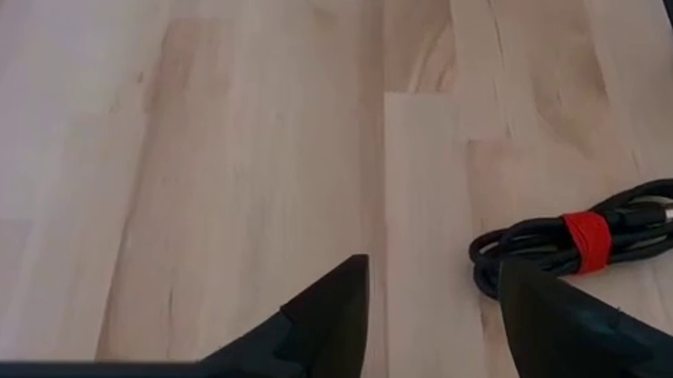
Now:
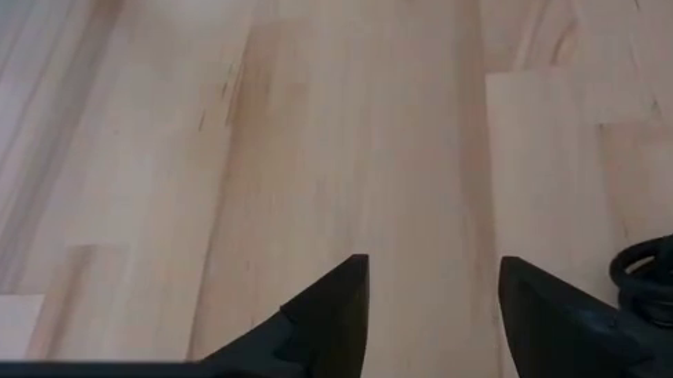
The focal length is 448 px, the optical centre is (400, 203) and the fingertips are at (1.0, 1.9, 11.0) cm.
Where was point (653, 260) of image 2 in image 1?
[497, 244]
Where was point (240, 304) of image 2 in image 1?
[158, 280]
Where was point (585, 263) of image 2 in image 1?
[451, 248]
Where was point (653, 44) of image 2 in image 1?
[509, 84]
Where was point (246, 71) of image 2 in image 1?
[163, 62]
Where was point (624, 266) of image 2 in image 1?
[478, 248]
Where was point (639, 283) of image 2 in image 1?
[488, 260]
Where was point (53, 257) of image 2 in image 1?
out of view
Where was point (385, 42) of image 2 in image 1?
[299, 53]
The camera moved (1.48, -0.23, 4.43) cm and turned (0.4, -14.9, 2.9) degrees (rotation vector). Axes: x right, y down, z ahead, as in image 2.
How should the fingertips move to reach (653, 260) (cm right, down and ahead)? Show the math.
In image 1: (497, 244)
Lens distortion: small, but there's too little parallax to triangulate reliably
Estimated depth ≈ 16.1 cm
Right of the camera = (x - centre x) * depth / focal length = (653 - 400) * 16.1 / 448 = 9.1 cm
Down from the camera = (y - centre y) * depth / focal length = (260 - 203) * 16.1 / 448 = 2.0 cm
Offset = (right, down, depth) - fingertips = (9.1, 2.0, 16.1) - (1.0, 1.9, 11.0) = (8.1, 0.1, 5.1) cm
Between the fingers? no
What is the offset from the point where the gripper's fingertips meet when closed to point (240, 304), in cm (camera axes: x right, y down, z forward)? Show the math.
In image 1: (158, 280)
Lens distortion: small
Corrected for the turn = (158, 280) rotated by (-0.4, 14.9, -2.9) degrees = (296, 284)
Shift in x = 296 - 240 = 56 px
Pixels from centre = 296 - 400 = -104 px
Depth = (focal length * move right - pixels from centre * move ahead) / shift = (448 * 1.48 - (-104) * 4.43) / 56 = (663.04 - (-460.72)) / 56 = 1123.76 / 56 = 20.1 cm
Right of the camera = (x - centre x) * depth / focal length = (240 - 400) * 20.1 / 448 = -7.2 cm
Down from the camera = (y - centre y) * depth / focal length = (304 - 203) * 20.1 / 448 = 4.5 cm
Offset = (right, down, depth) - fingertips = (-7.2, 4.5, 20.1) - (1.0, 1.9, 11.0) = (-8.2, 2.6, 9.1) cm
Between the fingers? no
